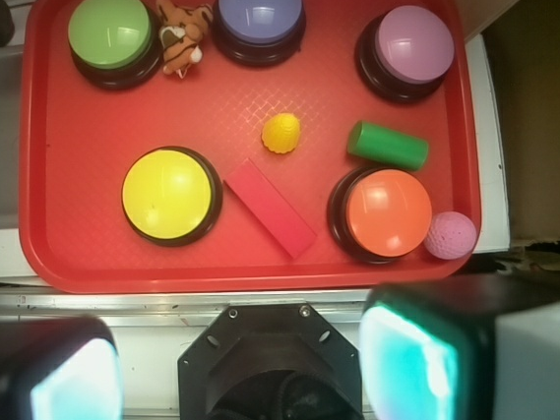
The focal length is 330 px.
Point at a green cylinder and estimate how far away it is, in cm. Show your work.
Pixel: (389, 145)
Edge pixels: (349, 135), (427, 157)
Size in pixels = √((427 - 349)² + (157 - 135)²) = 81 px
True size ≈ 6.8 cm
Distance from the camera = focal length · true size / size in pixels = 330 · 6.8 / 81 = 27.7 cm
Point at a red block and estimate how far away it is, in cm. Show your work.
Pixel: (272, 207)
Edge pixels: (236, 169), (306, 248)
Size in pixels = √((306 - 236)² + (248 - 169)²) = 106 px
True size ≈ 9.1 cm
Distance from the camera = focal length · true size / size in pixels = 330 · 9.1 / 106 = 28.3 cm
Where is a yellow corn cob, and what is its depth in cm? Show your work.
Pixel: (281, 132)
Edge pixels: (280, 113), (280, 153)
Size in pixels = 153 - 113 = 40 px
True size ≈ 3.3 cm
Distance from the camera = focal length · true size / size in pixels = 330 · 3.3 / 40 = 27.2 cm
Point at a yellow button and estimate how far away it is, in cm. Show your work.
Pixel: (168, 195)
Edge pixels: (122, 196), (222, 196)
Size in pixels = 222 - 122 = 100 px
True size ≈ 8.1 cm
Distance from the camera = focal length · true size / size in pixels = 330 · 8.1 / 100 = 26.7 cm
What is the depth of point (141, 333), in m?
0.281
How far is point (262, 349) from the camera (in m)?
0.234
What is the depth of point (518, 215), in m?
0.290
